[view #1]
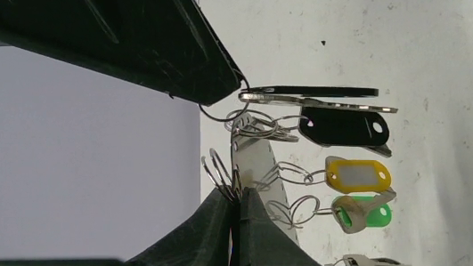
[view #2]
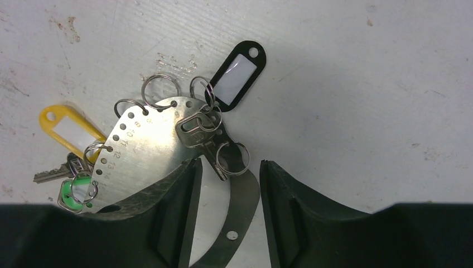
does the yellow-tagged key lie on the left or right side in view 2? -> left
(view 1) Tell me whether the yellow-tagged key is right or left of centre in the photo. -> right
